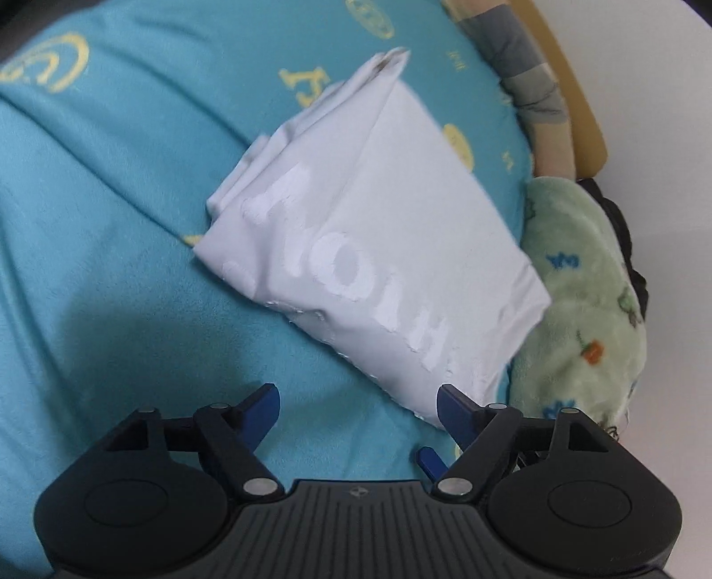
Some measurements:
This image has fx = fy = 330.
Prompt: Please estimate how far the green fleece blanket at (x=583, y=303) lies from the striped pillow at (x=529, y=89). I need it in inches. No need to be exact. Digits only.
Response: 20

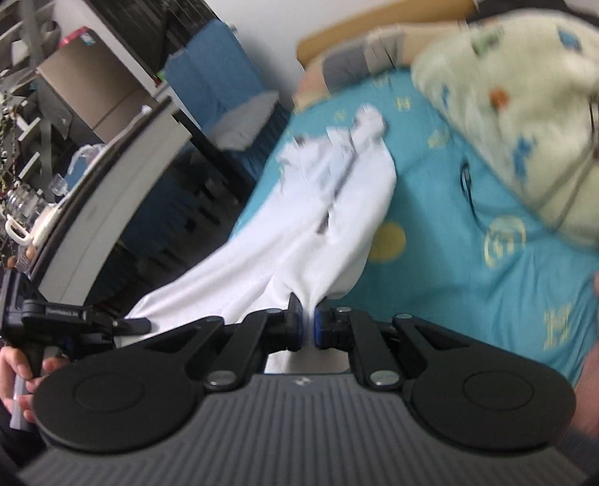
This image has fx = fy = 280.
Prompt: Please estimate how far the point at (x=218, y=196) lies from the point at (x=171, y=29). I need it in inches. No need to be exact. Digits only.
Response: 50

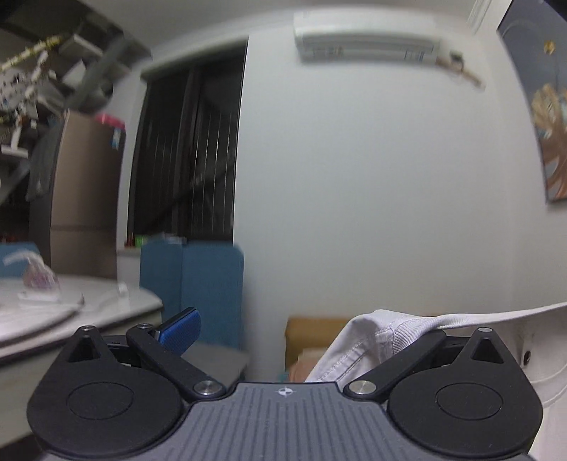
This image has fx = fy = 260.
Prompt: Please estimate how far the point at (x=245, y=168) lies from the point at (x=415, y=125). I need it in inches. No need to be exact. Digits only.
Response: 37

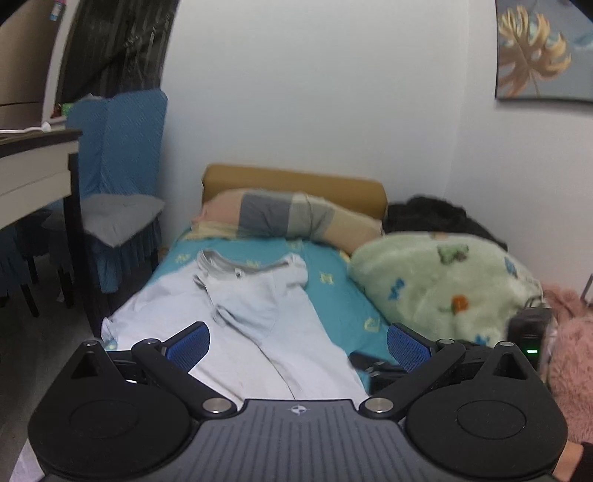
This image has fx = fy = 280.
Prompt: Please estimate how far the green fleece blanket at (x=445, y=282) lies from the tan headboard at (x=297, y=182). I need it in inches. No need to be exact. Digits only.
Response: 34

